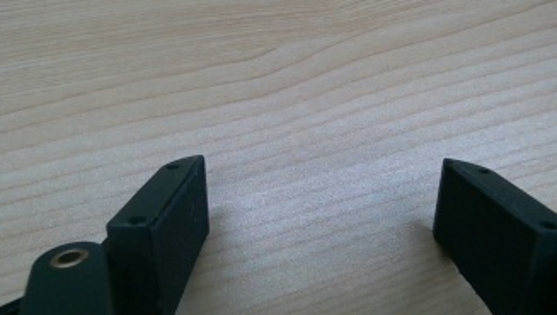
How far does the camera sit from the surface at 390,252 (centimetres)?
10.5 centimetres
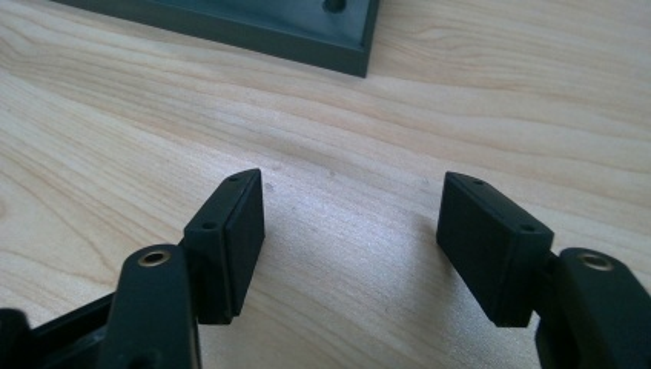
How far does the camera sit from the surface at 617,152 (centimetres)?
12.6 centimetres
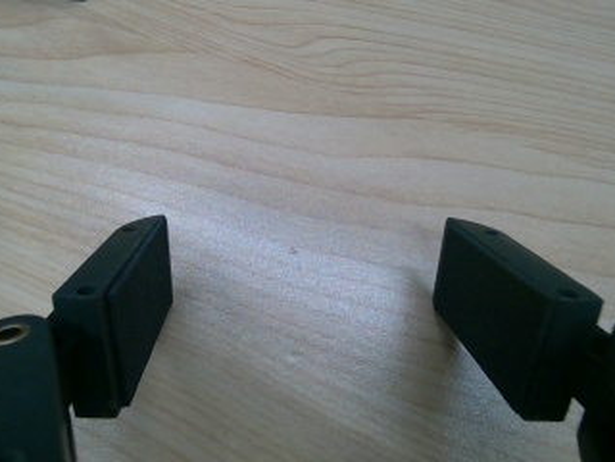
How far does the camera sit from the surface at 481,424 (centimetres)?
9.5 centimetres
